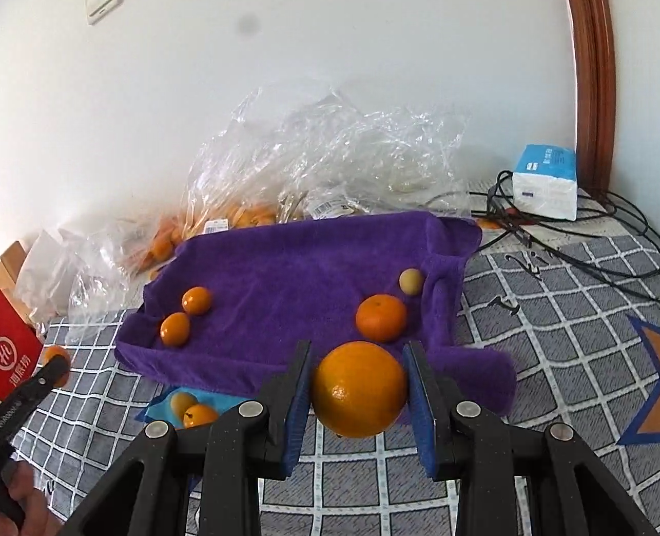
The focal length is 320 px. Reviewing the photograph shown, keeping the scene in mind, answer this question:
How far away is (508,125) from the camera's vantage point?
16.38 inches

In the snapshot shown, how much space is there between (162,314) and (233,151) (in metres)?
0.259

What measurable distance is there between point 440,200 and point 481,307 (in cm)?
18.5

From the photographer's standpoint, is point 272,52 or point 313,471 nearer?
point 313,471

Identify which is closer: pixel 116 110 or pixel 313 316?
pixel 313 316

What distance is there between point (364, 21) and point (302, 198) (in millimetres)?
284

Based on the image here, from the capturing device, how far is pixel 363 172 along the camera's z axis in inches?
16.48

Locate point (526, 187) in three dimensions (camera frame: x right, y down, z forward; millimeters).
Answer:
(244, -103, 332)

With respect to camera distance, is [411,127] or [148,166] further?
[148,166]

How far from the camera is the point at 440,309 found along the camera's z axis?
0.226 metres

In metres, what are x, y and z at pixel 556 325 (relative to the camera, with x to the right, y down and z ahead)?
(0.186, 0.048, 0.211)

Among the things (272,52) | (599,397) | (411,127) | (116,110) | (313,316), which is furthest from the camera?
(116,110)

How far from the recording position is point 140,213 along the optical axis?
569mm

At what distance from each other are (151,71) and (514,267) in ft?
2.033

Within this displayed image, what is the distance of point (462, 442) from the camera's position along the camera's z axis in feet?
0.215

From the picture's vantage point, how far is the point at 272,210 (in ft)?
1.497

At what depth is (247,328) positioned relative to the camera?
303 millimetres

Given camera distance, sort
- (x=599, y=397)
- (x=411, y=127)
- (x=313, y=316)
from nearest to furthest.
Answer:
1. (x=599, y=397)
2. (x=313, y=316)
3. (x=411, y=127)

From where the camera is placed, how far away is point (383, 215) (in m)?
0.349

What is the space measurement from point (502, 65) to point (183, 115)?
52.5 cm

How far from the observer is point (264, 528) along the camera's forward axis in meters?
0.151

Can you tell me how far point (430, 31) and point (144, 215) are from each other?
56.3 cm

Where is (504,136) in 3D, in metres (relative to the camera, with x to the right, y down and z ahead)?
(0.279, -0.217, 0.427)
